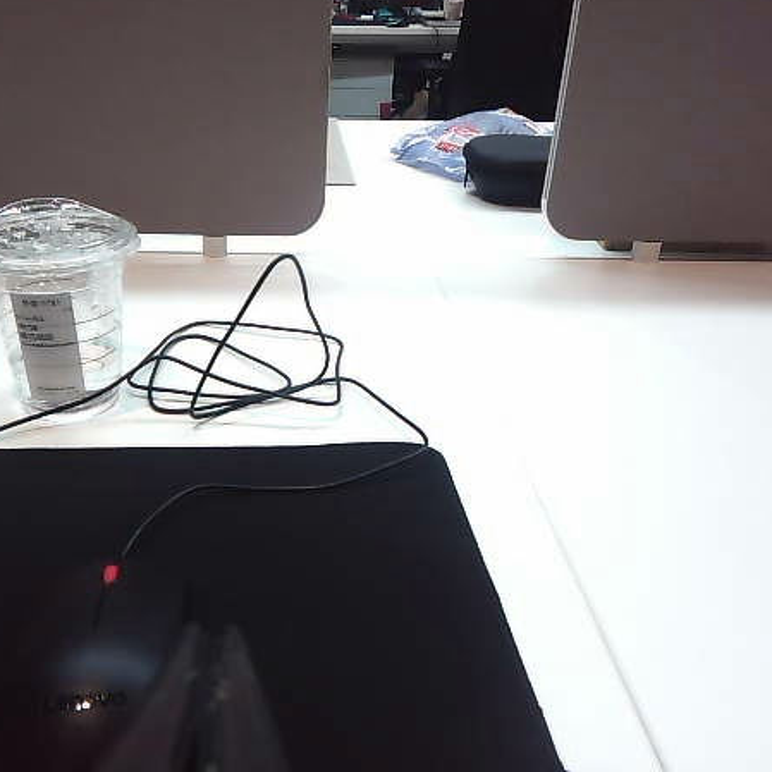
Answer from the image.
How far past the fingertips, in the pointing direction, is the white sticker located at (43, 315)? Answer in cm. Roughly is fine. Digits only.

31

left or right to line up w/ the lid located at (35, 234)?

left

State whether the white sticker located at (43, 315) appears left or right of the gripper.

left

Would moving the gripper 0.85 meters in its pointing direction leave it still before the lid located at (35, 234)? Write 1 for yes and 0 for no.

0

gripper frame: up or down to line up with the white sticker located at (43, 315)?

down

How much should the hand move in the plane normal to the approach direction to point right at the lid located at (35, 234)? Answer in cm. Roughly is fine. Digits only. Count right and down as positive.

[-14, 9]

